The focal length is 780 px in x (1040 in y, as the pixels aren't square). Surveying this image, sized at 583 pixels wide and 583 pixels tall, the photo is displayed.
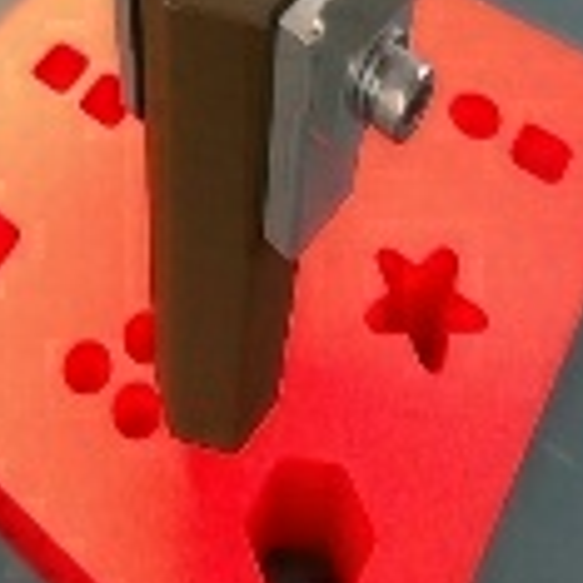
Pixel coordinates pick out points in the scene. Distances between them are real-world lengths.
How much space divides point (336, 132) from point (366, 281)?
0.129 metres

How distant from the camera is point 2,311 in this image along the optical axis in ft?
0.786

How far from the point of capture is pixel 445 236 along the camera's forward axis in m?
0.266

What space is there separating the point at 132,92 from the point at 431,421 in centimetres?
12.5

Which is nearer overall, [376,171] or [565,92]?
[376,171]

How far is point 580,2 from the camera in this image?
1.320 ft

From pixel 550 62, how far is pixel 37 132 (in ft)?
0.635

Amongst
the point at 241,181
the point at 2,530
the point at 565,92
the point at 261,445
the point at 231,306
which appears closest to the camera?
the point at 241,181

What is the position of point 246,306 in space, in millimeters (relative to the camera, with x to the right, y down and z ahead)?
(-9, 2, 156)

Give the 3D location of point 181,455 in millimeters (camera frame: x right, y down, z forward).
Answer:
(-32, 36, 222)

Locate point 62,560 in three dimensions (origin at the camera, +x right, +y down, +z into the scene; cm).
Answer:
(-6.6, 5.8, 21.7)

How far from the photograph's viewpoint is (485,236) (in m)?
0.267

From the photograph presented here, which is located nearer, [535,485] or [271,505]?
[271,505]

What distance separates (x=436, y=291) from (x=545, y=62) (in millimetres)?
89

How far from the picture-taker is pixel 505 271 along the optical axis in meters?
0.261

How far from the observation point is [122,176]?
26.8cm

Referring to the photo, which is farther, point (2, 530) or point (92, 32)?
point (92, 32)

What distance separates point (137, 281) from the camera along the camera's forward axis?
24.9 cm

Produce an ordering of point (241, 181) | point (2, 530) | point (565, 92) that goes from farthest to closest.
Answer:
point (565, 92) → point (2, 530) → point (241, 181)

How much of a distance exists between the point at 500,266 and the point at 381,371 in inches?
2.03

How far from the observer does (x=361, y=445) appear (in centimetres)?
22.9

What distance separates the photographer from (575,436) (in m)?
0.292

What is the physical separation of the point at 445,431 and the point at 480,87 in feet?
0.368
